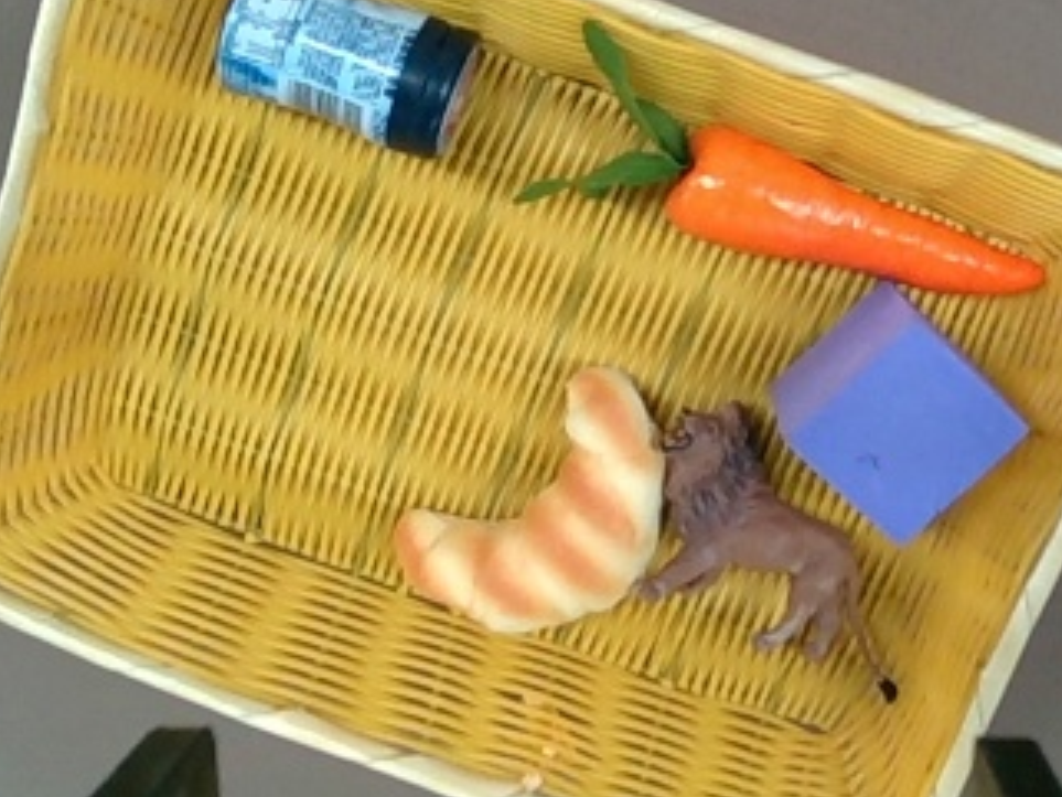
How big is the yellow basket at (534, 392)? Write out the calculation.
Real size ≈ 38.3 cm
Edges: (1, 205), (1056, 576)
Size in pixels = √((1056 - 1)² + (576 - 205)²) = 1118 px
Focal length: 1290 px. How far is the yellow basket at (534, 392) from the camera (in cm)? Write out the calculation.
Distance from the camera = focal length × real size / size in pixels = 1290 × 38.3 / 1118 = 44.2 cm
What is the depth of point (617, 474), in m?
0.474
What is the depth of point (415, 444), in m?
0.506
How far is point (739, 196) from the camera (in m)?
0.450
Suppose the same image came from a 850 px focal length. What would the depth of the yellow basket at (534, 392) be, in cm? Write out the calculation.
Distance from the camera = focal length × real size / size in pixels = 850 × 38.3 / 1118 = 29.1 cm
